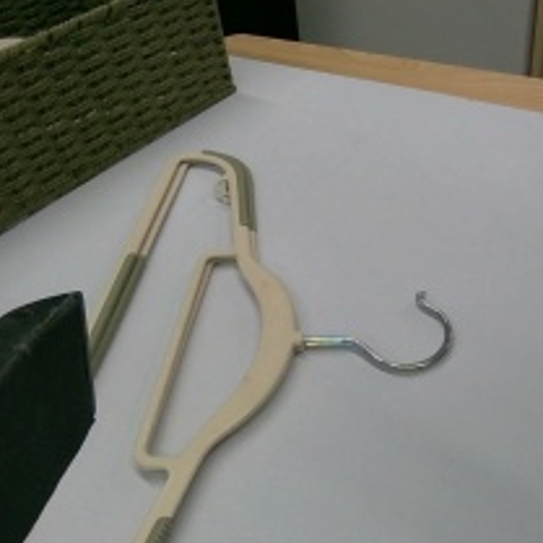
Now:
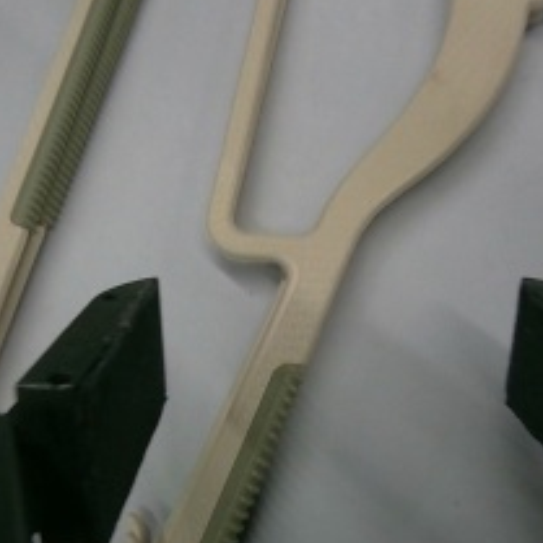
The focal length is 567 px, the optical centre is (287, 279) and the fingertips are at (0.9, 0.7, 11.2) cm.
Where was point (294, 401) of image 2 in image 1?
[165, 538]
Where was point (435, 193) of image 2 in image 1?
[243, 438]
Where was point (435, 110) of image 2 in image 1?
[245, 395]
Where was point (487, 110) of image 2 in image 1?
[269, 395]
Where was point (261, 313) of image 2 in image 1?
[155, 496]
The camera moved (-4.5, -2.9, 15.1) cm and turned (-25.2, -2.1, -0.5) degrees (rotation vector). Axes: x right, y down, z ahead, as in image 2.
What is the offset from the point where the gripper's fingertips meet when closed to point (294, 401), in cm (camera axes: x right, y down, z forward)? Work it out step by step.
In image 1: (165, 538)
Lens distortion: small
Corrected for the turn = (165, 538) rotated by (25.2, 2.1, 0.5) degrees = (196, 271)
Parallax in y = 271 − 401 = -130 px
Pixels from centre = 271 − 279 = -8 px
Depth = (focal length × move down − pixels from centre × move ahead) ÷ parallax = (567 × (-2.9) − (-8) × 15.1) ÷ (-130) = (-1644.3 − (-120.8)) ÷ (-130) = -1523.5 ÷ (-130) = 11.7 cm
Right of the camera = (x − centre x) × depth ÷ focal length = (294 − 287) × 11.7 ÷ 567 = 0.1 cm
Down from the camera = (y − centre y) × depth ÷ focal length = (401 − 279) × 11.7 ÷ 567 = 2.5 cm
Offset = (right, down, depth) − fingertips = (0.1, 2.5, 11.7) − (0.9, 0.7, 11.2) = (-0.8, 1.8, 0.5) cm
Would the fingertips close on that exact spot? no
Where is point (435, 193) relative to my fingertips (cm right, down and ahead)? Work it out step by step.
In image 1: (243, 438)
Lens distortion: small
Corrected for the turn = (243, 438) rotated by (25.2, 2.1, 0.5) degrees = (265, 183)
Parallax in x = 265 − 435 = -170 px
Pixels from centre = 265 − 287 = -22 px
Depth = (focal length × move right − pixels from centre × move ahead) ÷ parallax = (567 × (-4.5) − (-22) × 15.1) ÷ (-170) = (-2551.5 − (-332.2)) ÷ (-170) = -2219.3 ÷ (-170) = 13.1 cm
Right of the camera = (x − centre x) × depth ÷ focal length = (435 − 287) × 13.1 ÷ 567 = 3.4 cm
Down from the camera = (y − centre y) × depth ÷ focal length = (193 − 279) × 13.1 ÷ 567 = -2.0 cm
Offset = (right, down, depth) − fingertips = (3.4, -2.0, 13.1) − (0.9, 0.7, 11.2) = (2.5, -2.7, 1.9) cm
Would the fingertips close on that exact spot? no
